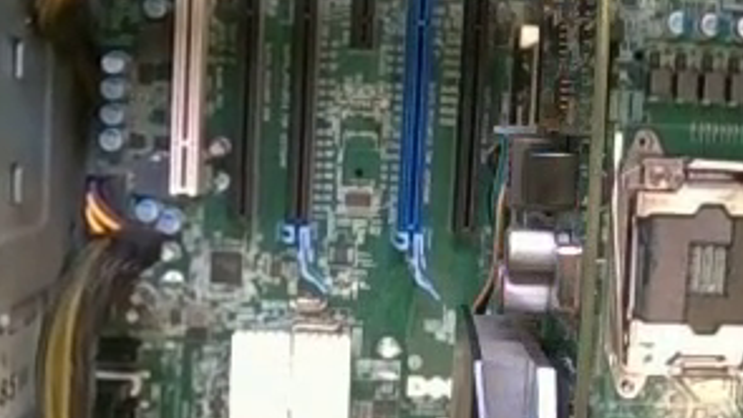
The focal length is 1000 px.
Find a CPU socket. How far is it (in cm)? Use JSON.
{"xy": [711, 237], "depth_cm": 37.7}
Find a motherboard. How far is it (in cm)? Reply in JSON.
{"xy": [346, 64], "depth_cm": 36.3}
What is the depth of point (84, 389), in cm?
29.1
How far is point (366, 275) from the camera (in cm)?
37.2
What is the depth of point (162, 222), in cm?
35.7
